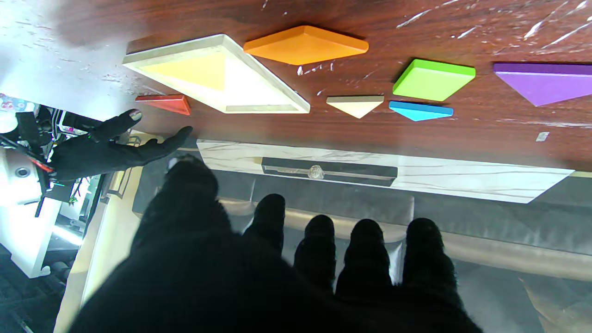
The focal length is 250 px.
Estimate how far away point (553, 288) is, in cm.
45.1
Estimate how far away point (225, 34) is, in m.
0.20
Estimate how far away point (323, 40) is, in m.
0.18
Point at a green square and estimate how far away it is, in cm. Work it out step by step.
Pixel: (433, 79)
Edges: (400, 76), (464, 85)
Size in the image = sqrt((464 - 400)^2 + (85 - 76)^2) = 65 px
Real size: about 5.1 cm
Distance = focal length * real size / size in the image = 250 * 5.1 / 65 = 19.6 cm
